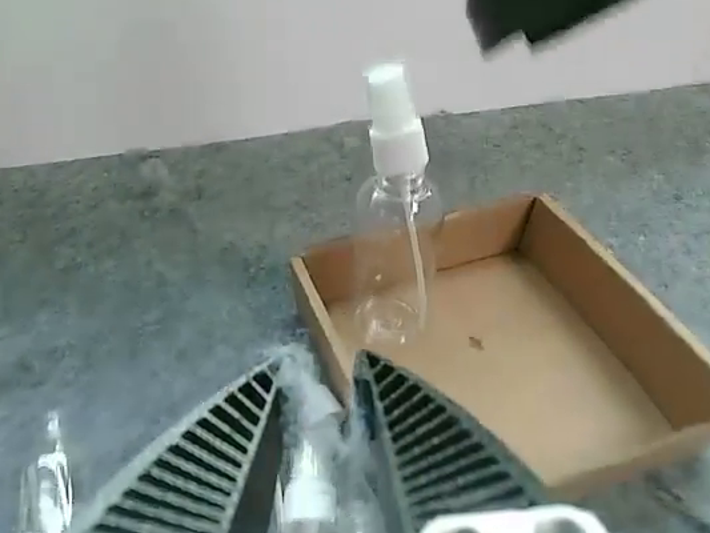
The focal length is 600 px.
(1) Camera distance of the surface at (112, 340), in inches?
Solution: It's 12 in away.
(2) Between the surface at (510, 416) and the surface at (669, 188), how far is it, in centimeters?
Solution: Best guess: 23 cm.
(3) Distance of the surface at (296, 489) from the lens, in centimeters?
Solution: Roughly 25 cm from the viewpoint.
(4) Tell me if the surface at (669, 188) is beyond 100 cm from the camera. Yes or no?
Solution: no
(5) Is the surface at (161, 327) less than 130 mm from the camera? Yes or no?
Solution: no
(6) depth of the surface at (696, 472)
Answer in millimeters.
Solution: About 274 mm.
